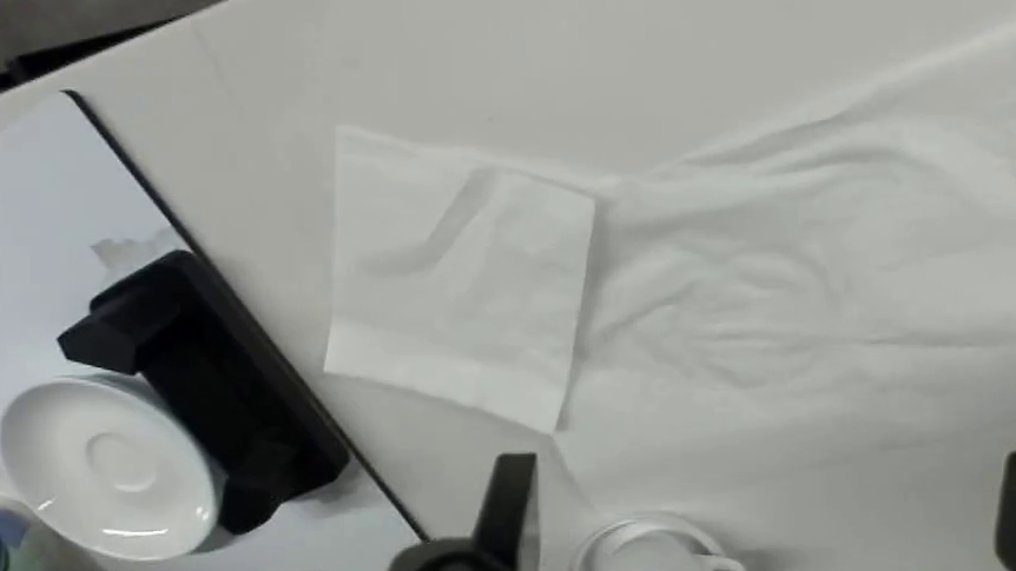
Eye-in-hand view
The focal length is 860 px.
Operator: Tell me the width of the napkin @ x=461, y=234 in the real world.
Robot: 12.0 cm
Operator: How far does the camera sit from the napkin @ x=461, y=234?
Robot: 39.7 cm
